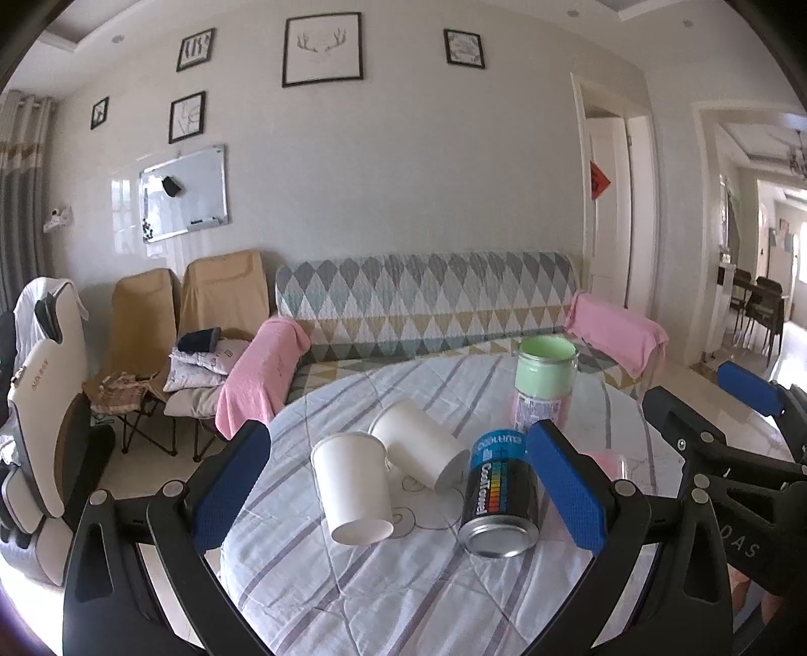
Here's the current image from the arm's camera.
> distance camera the white cup at (421, 447)
In centimeters, please.
27.3
> Determine the physical width of the white cup at (421, 447). In centimeters, please.
5.8
> Tell me how far it is between the whiteboard at (200, 206) and the white cup at (421, 447). In centimeters, please.
162.5
> From this vantage point, how far off is the whiteboard, in centimeters?
127.5
